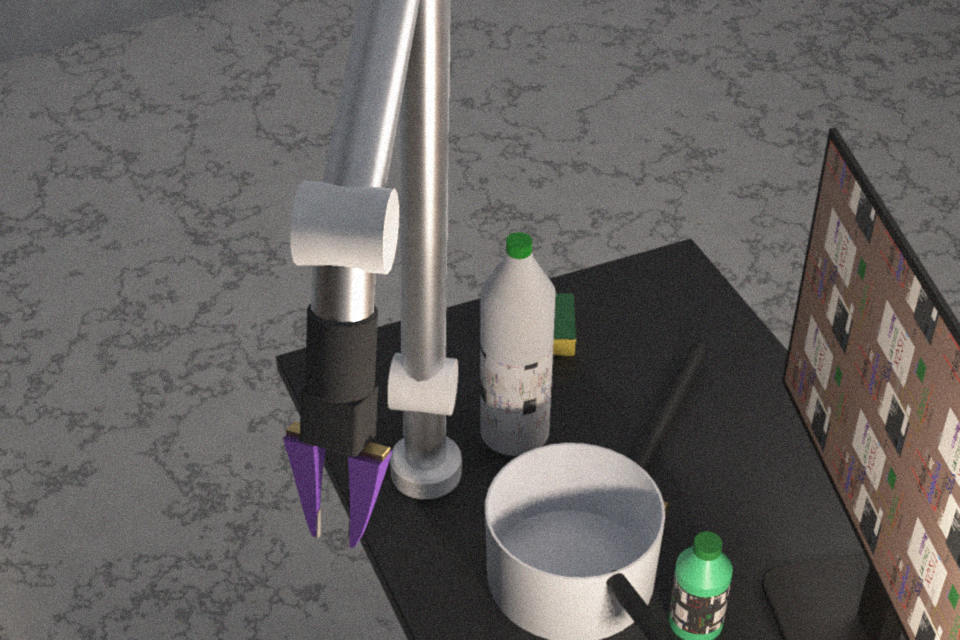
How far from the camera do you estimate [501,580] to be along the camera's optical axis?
5.515 feet

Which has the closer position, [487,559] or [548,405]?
[487,559]

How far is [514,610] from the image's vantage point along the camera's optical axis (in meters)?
1.69

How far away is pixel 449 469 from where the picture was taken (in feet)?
6.02

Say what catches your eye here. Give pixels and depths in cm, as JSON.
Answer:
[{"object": "pot", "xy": [574, 536], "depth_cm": 179.6}]

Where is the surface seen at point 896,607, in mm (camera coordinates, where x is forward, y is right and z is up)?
(1564, 431, -297)

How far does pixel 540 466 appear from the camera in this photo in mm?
1769

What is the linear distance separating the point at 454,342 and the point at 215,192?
1.66 meters

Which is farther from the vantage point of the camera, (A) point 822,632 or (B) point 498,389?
(B) point 498,389

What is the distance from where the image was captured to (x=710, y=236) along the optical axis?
344.9 cm

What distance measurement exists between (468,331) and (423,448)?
0.30 m

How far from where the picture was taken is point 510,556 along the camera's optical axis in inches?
64.25

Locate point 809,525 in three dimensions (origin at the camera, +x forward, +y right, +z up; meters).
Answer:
(1.816, 0.396, -0.247)

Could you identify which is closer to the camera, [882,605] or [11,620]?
[882,605]

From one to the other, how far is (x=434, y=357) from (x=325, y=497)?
1.20 m

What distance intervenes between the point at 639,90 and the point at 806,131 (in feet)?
1.45

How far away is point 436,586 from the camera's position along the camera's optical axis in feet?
5.73

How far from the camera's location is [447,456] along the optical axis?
6.071 feet
